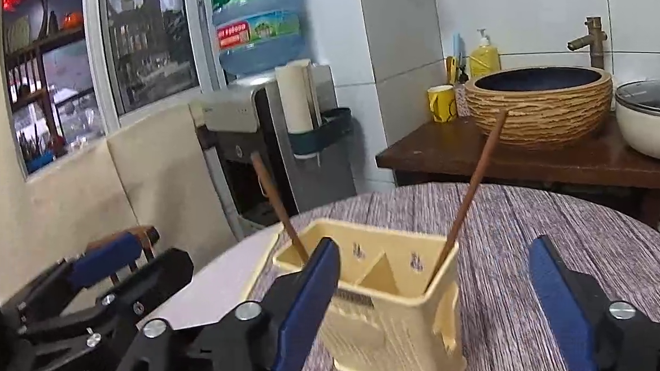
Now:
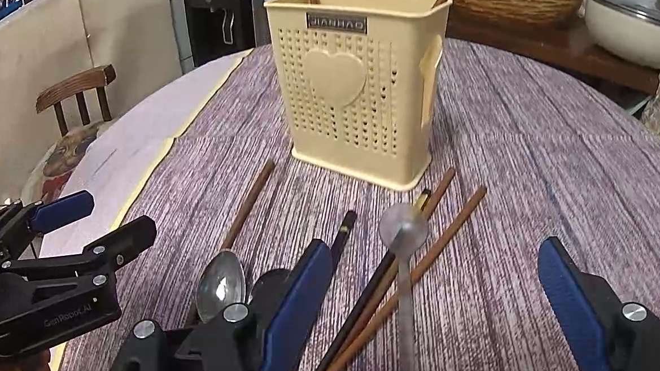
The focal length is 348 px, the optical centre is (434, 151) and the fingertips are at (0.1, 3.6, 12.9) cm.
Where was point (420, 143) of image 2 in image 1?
[451, 369]
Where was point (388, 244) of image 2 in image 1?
out of view
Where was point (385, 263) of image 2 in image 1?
out of view
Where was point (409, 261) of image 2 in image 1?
out of view
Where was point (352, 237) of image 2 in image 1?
out of view
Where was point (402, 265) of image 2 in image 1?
out of view
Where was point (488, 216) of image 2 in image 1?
out of view
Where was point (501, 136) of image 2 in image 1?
[537, 322]
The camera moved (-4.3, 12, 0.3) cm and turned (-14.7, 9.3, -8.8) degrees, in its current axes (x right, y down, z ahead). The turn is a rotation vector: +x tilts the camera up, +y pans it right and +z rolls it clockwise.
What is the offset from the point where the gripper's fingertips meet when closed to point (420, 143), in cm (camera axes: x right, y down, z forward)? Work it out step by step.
In image 1: (451, 369)
Lens distortion: too large to triangulate
Depth ≈ 29.5 cm
Right of the camera = (x − centre x) × depth / focal length = (420 − 434) × 29.5 / 348 = -1.2 cm
Down from the camera = (y − centre y) × depth / focal length = (143 − 151) × 29.5 / 348 = -0.7 cm
From the fingertips = (right, down, depth) − fingertips = (-1.2, -0.7, 29.5) − (0.1, 3.6, 12.9) = (-1.3, -4.3, 16.6) cm
Between the fingers? no
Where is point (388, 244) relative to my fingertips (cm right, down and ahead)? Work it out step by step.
In image 1: out of view, so can't triangulate
Depth ≈ 23.8 cm
Right of the camera ≈ -3.3 cm
Down from the camera ≈ 6.5 cm
From the fingertips = (right, down, depth) − fingertips = (-3.3, 6.5, 23.8) − (0.1, 3.6, 12.9) = (-3.4, 2.9, 10.9) cm
Between the fingers? no
